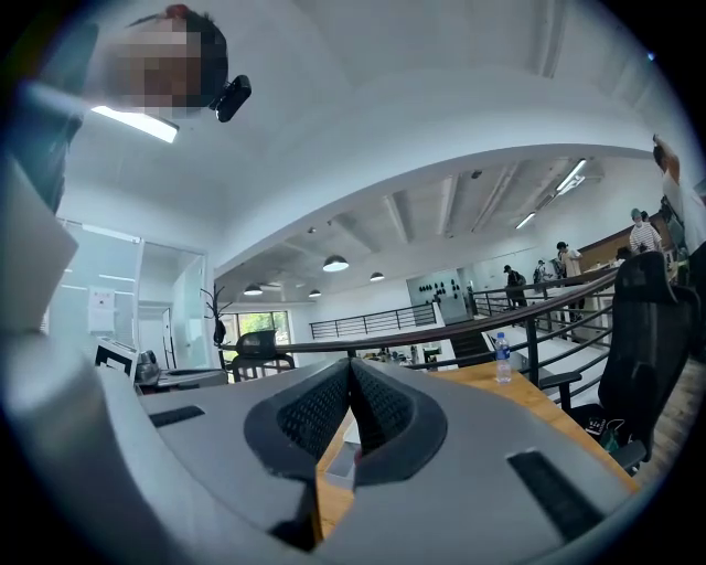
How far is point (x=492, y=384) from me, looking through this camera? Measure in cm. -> Approx. 54.8 cm.
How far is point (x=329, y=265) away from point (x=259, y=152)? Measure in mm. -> Approx. 2235 mm.
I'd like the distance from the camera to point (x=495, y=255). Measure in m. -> Approx. 4.710 m.
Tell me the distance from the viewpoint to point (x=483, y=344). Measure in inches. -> Approx. 155.8 in.
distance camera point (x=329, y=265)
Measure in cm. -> Approx. 322.2 cm.
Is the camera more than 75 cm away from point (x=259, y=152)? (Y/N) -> Y.
